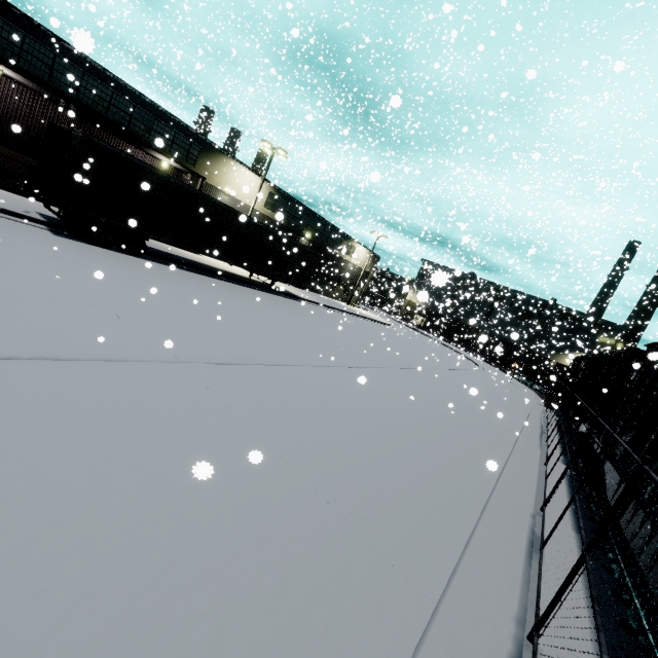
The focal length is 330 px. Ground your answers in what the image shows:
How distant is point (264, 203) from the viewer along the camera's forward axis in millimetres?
29781

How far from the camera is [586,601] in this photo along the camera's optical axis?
4.37m

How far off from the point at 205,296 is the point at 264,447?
995 cm

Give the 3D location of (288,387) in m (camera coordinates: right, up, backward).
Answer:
(-0.86, -1.23, -6.95)

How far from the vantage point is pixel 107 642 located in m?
1.94

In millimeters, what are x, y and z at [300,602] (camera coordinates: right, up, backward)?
(-227, -2202, -2645)

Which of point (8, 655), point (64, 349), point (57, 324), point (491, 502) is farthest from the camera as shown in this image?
point (491, 502)

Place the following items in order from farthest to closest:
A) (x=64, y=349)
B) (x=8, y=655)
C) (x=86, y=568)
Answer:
(x=64, y=349)
(x=86, y=568)
(x=8, y=655)

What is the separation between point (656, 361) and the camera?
7.73 m

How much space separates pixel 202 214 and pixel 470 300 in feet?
234

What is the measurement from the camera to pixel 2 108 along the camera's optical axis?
57.5 feet

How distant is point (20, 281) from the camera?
7000 mm

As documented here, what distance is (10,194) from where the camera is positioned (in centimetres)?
1488

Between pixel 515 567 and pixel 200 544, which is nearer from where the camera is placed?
pixel 200 544

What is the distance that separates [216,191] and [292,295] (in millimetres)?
10402

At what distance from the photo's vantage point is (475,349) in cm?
7362

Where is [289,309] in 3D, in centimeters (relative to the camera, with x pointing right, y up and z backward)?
(-228, 110, -1897)

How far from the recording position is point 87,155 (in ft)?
39.4

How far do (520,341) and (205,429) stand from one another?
254 feet

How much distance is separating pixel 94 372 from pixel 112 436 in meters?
1.44

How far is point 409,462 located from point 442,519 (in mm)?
1353

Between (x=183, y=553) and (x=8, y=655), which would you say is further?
(x=183, y=553)

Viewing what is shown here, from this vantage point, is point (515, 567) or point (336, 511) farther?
point (515, 567)
